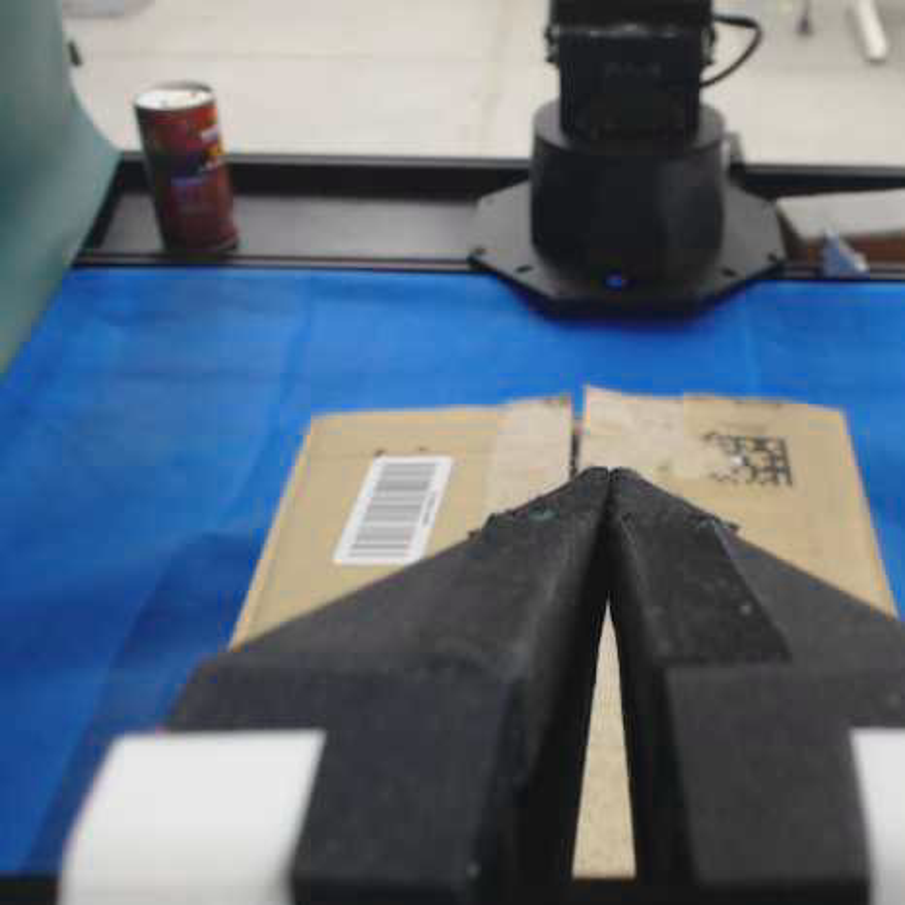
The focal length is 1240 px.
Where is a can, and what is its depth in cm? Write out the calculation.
Pixel: (187, 164)
Edge pixels: (148, 179), (226, 165)
Apparent size = √((226 − 148)² + (179 − 165)²) = 79 px
Real size ≈ 5.2 cm
Depth = focal length × real size / apparent size = 1240 × 5.2 / 79 = 81.6 cm
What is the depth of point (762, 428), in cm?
47.2
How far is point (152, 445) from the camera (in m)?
0.620
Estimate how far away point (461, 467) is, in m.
0.448
